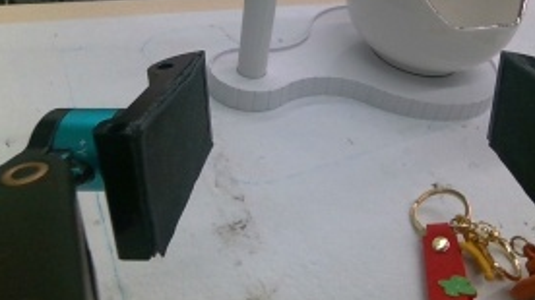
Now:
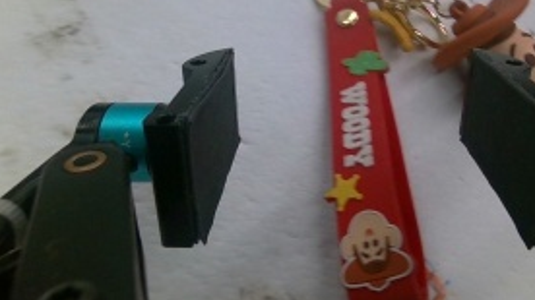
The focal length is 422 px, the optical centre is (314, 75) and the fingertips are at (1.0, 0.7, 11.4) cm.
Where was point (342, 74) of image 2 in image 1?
[439, 293]
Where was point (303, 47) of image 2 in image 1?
[405, 263]
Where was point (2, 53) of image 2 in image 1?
[198, 237]
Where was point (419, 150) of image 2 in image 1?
out of view
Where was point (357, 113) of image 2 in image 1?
out of view
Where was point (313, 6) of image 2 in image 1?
[411, 229]
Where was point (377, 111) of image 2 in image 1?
out of view
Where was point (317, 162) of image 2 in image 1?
out of view
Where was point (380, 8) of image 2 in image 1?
[466, 240]
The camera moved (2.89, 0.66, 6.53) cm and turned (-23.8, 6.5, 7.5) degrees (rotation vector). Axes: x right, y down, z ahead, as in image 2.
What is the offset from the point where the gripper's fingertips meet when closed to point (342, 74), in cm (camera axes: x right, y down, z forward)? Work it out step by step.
Match in image 1: (439, 293)
Lens distortion: small
With the camera's turn undone = (439, 293) rotated by (23.8, -6.5, -7.5) degrees = (391, 86)
Shift in x = 391 − 342 = 49 px
Pixels from centre = 391 − 314 = 77 px
Depth = (focal length × move right − pixels from centre × move ahead) ÷ shift = (422 × 2.89 − 77 × 6.53) ÷ 49 = (1219.58 − 502.81) ÷ 49 = 716.77 ÷ 49 = 14.6 cm
Right of the camera = (x − centre x) × depth ÷ focal length = (342 − 314) × 14.6 ÷ 422 = 1.0 cm
Down from the camera = (y − centre y) × depth ÷ focal length = (74 − 75) × 14.6 ÷ 422 = 0.0 cm
Offset = (right, down, depth) − fingertips = (1.0, 0.0, 14.6) − (1.0, 0.7, 11.4) = (0.0, -0.7, 3.2) cm
Between the fingers? no
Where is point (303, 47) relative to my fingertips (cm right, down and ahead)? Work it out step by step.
Match in image 1: (405, 263)
Lens distortion: small
With the camera's turn undone = (405, 263) rotated by (23.8, -6.5, -7.5) degrees = (360, 66)
Shift in x = 360 − 303 = 57 px
Pixels from centre = 360 − 314 = 46 px
Depth = (focal length × move right − pixels from centre × move ahead) ÷ shift = (422 × 2.89 − 46 × 6.53) ÷ 57 = (1219.58 − 300.38) ÷ 57 = 919.2 ÷ 57 = 16.1 cm
Right of the camera = (x − centre x) × depth ÷ focal length = (303 − 314) × 16.1 ÷ 422 = -0.4 cm
Down from the camera = (y − centre y) × depth ÷ focal length = (47 − 75) × 16.1 ÷ 422 = -1.1 cm
Offset = (right, down, depth) − fingertips = (-0.4, -1.1, 16.1) − (1.0, 0.7, 11.4) = (-1.4, -1.8, 4.7) cm
Between the fingers? no
